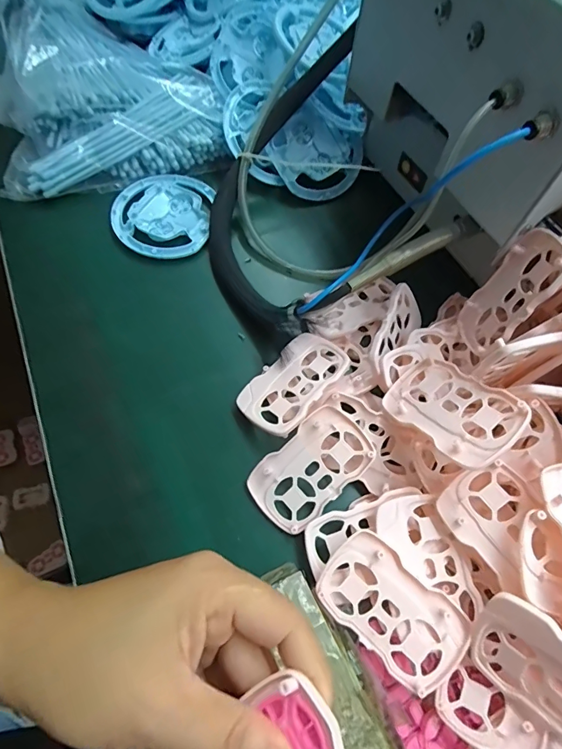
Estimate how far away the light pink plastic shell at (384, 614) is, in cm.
25.5
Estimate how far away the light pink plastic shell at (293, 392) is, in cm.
32.4
